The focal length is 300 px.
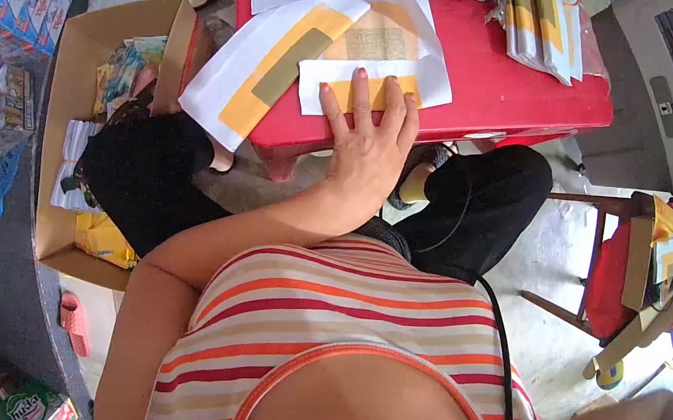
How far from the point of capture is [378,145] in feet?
0.97

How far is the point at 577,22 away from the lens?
326 millimetres

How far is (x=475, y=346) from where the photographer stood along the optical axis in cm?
18.7

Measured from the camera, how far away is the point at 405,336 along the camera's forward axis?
7.23 inches

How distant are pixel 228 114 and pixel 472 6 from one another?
1.165 feet

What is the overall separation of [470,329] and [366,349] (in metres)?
0.08

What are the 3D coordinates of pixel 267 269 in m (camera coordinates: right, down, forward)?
(-0.046, 0.040, 0.197)

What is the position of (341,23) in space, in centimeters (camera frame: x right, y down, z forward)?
(0.7, -21.3, 30.1)

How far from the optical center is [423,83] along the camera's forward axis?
1.059 ft

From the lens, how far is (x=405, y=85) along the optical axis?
1.060 feet

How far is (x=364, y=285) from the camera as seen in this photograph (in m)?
0.21

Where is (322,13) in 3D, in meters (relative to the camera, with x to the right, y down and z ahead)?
(-0.015, -0.224, 0.296)

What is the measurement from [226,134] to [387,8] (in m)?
0.24

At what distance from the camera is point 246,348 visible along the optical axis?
15.9 cm

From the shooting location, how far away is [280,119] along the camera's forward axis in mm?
316
